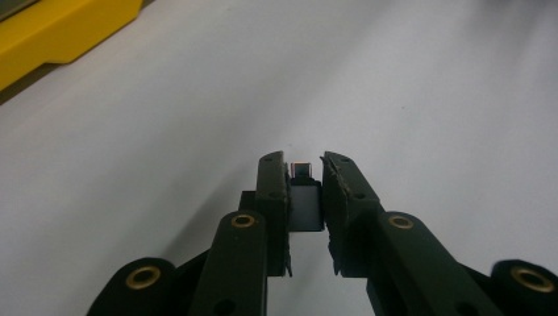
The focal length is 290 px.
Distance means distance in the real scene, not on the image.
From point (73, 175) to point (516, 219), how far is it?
21.9 centimetres

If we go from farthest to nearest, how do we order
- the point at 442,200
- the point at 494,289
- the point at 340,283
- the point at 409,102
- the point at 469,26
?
the point at 469,26, the point at 409,102, the point at 442,200, the point at 340,283, the point at 494,289

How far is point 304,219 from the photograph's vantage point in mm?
90

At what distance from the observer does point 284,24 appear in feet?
0.62

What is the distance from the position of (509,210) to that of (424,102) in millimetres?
74

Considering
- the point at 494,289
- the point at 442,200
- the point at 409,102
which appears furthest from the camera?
the point at 409,102

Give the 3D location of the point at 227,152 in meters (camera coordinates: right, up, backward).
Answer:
(-0.027, 0.003, -0.146)

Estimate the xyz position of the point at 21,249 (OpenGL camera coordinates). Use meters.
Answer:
(-0.105, -0.037, -0.116)

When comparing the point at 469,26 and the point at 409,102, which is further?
the point at 469,26

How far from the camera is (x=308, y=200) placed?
0.298ft

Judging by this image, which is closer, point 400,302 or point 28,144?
point 400,302

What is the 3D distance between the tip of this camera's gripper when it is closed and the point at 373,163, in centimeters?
5.5

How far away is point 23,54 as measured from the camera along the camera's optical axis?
0.432ft

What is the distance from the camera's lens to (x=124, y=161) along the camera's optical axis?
137 millimetres

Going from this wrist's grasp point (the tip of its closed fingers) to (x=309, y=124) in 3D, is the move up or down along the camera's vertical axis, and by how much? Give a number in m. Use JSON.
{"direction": "up", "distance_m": 0.026}

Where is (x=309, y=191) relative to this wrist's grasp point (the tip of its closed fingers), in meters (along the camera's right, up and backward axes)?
(0.000, -0.003, 0.022)

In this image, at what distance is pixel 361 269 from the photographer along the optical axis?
3.04 inches

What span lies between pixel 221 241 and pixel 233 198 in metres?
0.07

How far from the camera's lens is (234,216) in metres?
0.07

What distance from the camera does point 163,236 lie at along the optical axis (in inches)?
4.92

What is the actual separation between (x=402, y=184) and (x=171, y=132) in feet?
0.40

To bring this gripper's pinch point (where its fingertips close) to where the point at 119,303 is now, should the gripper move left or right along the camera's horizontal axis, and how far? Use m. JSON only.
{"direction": "left", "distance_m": 0.038}

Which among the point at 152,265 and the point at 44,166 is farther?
the point at 44,166

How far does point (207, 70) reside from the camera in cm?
16.7

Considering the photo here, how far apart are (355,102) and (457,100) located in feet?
0.22

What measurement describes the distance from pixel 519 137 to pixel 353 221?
0.519 ft

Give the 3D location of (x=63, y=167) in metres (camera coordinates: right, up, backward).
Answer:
(-0.101, -0.004, -0.133)
